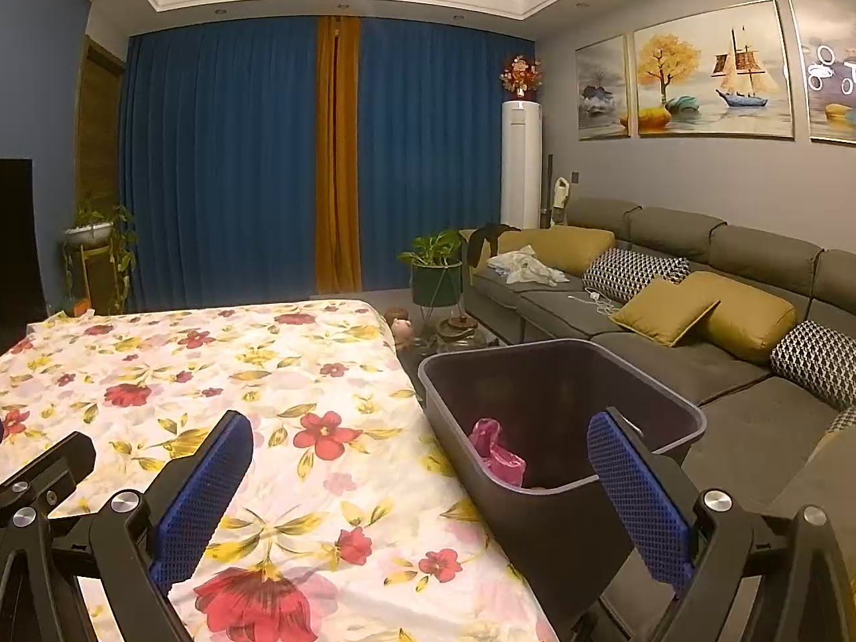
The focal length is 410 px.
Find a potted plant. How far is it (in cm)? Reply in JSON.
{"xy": [433, 256], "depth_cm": 155.5}
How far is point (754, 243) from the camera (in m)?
1.479
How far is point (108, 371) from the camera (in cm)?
48.3
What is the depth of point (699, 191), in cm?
193.6
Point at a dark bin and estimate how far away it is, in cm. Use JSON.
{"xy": [559, 529], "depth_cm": 25.3}
